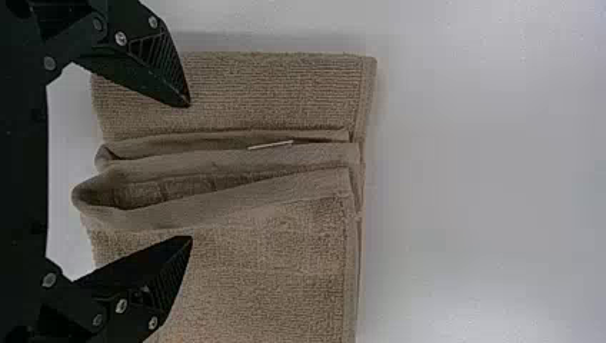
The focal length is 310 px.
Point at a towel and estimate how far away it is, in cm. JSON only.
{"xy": [279, 279], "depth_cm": 21.3}
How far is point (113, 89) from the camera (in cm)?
19.3
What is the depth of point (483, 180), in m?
0.213
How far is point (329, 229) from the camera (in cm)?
19.7
